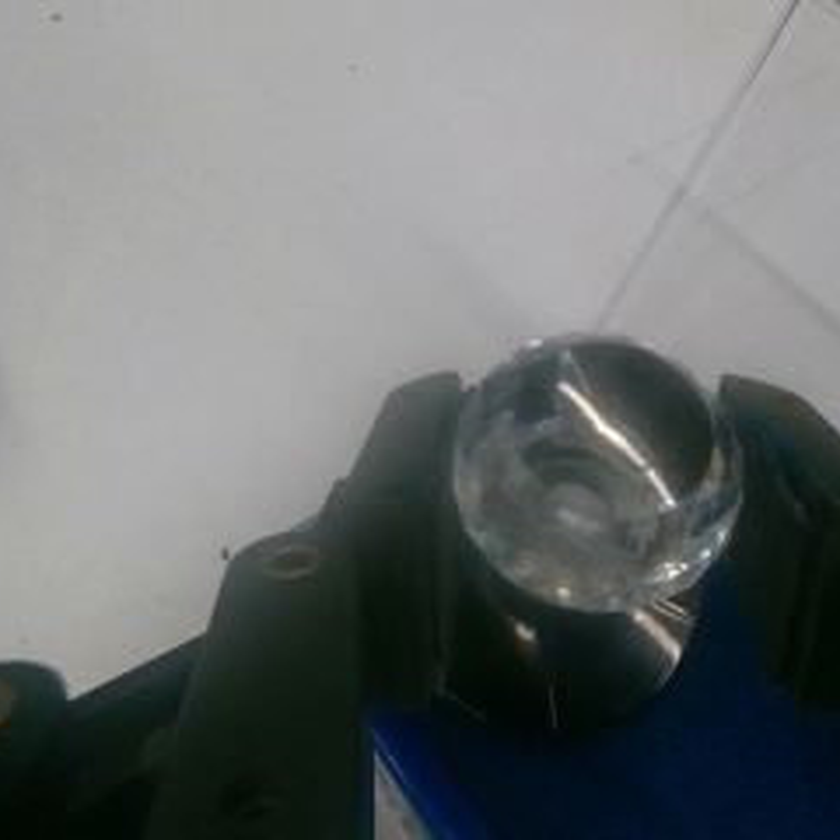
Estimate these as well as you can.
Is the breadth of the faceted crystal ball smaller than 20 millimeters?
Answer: Nope.
